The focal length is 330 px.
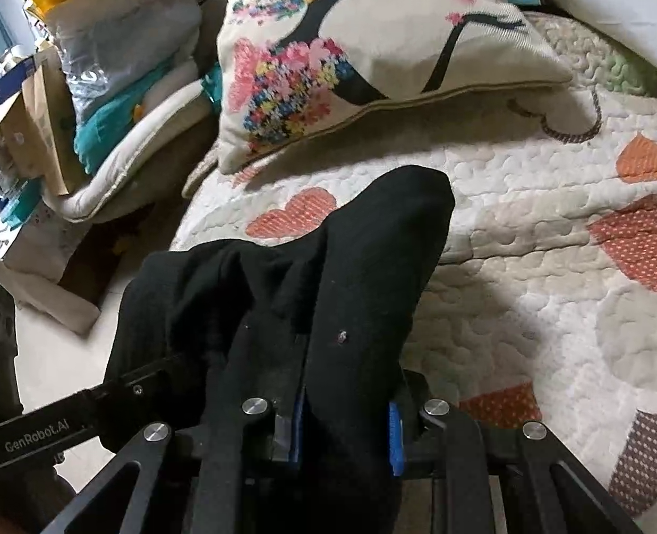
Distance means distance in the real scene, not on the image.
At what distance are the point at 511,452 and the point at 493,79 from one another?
11.11 inches

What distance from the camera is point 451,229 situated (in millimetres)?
224

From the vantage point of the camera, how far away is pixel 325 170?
0.336 metres

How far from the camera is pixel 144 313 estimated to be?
15.9cm

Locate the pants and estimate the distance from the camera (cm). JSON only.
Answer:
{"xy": [372, 275], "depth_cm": 11.4}

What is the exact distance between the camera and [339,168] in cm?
33.0

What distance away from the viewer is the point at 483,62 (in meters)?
0.213

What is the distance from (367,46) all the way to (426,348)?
0.828ft

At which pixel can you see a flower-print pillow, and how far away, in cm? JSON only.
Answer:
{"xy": [372, 36], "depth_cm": 23.4}

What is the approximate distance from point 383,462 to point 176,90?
0.727 metres

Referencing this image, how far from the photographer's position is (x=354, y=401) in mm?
90

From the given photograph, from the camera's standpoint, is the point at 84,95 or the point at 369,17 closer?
the point at 369,17

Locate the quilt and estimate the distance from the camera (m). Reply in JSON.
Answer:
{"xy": [584, 264], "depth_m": 0.180}

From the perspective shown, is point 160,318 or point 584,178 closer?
point 160,318

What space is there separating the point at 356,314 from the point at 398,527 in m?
0.149

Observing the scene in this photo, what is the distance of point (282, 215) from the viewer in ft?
1.056

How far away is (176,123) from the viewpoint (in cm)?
44.1

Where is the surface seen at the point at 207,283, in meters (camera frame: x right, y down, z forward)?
(-0.063, 0.009, 0.161)

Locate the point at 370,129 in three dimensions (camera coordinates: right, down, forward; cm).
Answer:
(4.6, -15.3, 34.0)
